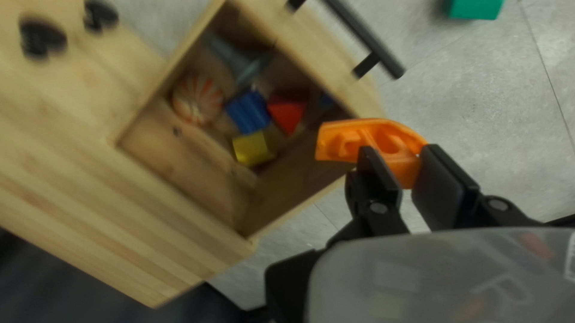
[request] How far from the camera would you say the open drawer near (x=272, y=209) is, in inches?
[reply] The open drawer near (x=272, y=209) sits about 12.1 inches away.
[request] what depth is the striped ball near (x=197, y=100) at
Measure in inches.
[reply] Roughly 13.6 inches.
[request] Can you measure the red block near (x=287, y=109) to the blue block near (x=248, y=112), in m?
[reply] The distance is about 0.045 metres.
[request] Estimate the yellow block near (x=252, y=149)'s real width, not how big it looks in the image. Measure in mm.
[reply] My estimate is 40 millimetres.
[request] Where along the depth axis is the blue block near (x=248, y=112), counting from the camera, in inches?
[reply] Approximately 13.4 inches.
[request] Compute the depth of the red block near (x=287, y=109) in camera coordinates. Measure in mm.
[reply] Its depth is about 324 millimetres.
